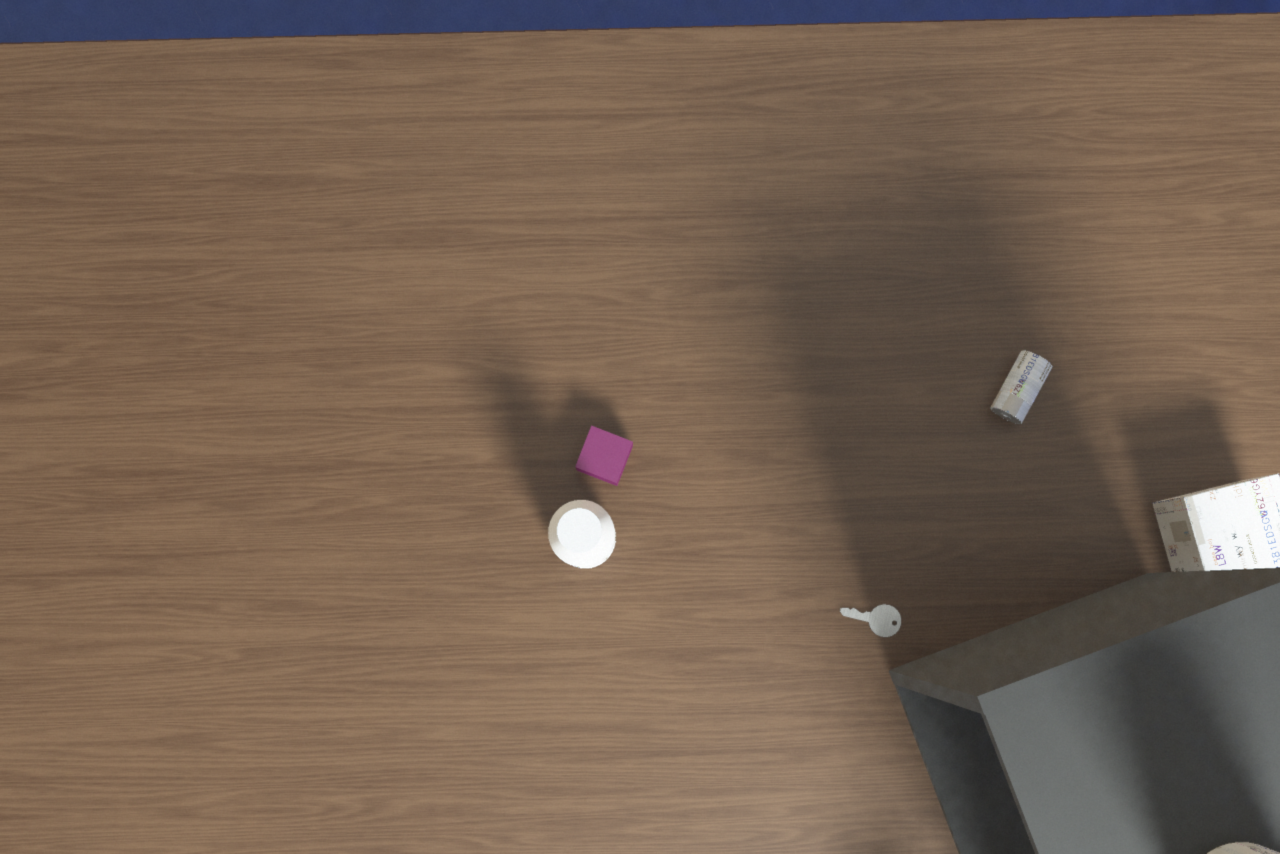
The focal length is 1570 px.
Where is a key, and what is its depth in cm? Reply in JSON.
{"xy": [877, 619], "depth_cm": 118.3}
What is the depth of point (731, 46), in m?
1.233
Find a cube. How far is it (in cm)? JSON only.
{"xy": [604, 455], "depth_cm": 116.5}
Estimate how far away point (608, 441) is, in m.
1.166
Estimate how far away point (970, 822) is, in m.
1.159
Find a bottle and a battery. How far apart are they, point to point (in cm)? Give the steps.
Bottle: pixel (582, 534), depth ~ 106.9 cm
Battery: pixel (1021, 387), depth ~ 117.9 cm
Gap across the image ~ 34.1 cm
Depth gap = 117.9 - 106.9 = 11.0 cm
Distance = sqrt(gap across the image**2 + depth gap**2) = sqrt(34.1**2 + 11.0**2) = 35.8 cm
